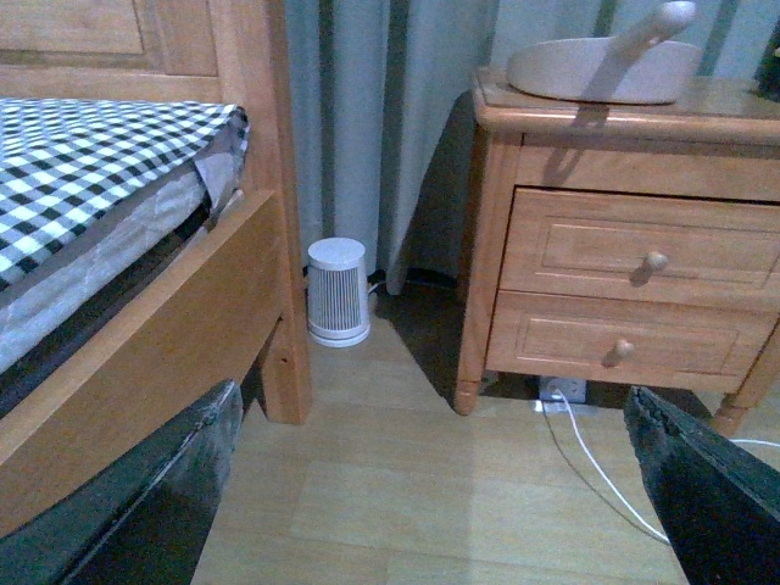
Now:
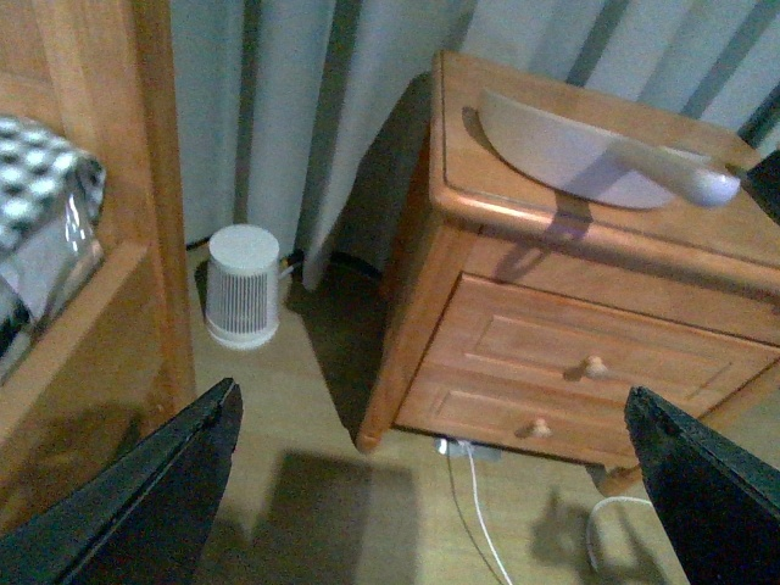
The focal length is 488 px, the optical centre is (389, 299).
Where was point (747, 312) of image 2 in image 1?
out of view
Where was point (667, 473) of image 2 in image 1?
on the gripper
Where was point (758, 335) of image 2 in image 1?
out of view
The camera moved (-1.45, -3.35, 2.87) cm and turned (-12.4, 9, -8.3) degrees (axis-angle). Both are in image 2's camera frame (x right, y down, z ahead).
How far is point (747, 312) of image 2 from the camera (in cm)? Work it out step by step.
In image 1: out of view, so can't triangulate
Depth ≈ 49.1 cm
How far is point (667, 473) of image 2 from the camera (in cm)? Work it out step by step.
In image 1: it moves with the camera, so can't triangulate
Depth ≈ 8.8 cm
